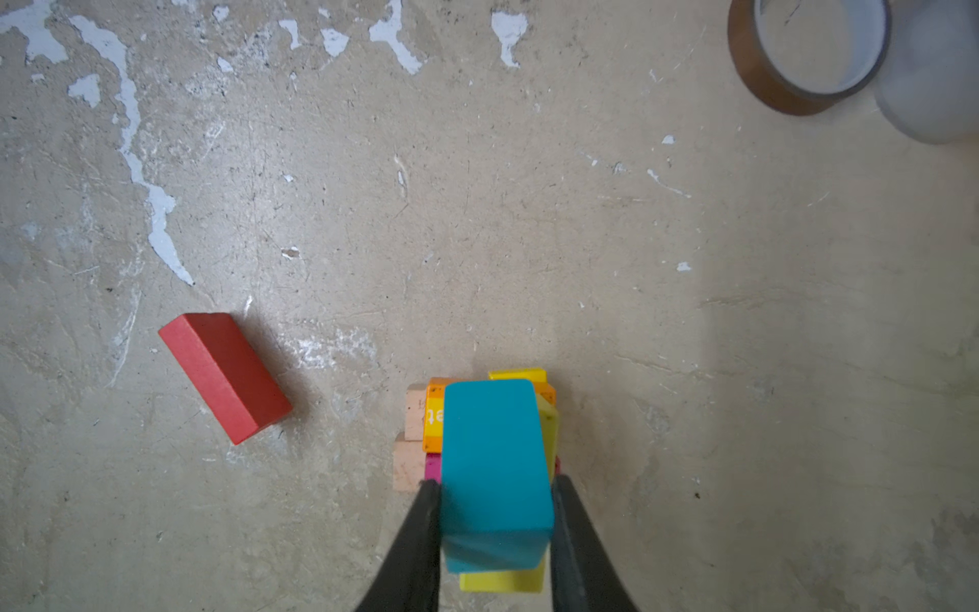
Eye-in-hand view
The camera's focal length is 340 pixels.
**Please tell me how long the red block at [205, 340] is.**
2.4 in

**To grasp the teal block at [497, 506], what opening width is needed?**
1.1 in

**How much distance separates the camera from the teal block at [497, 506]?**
3.4 in

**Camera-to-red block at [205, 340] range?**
6.3 in

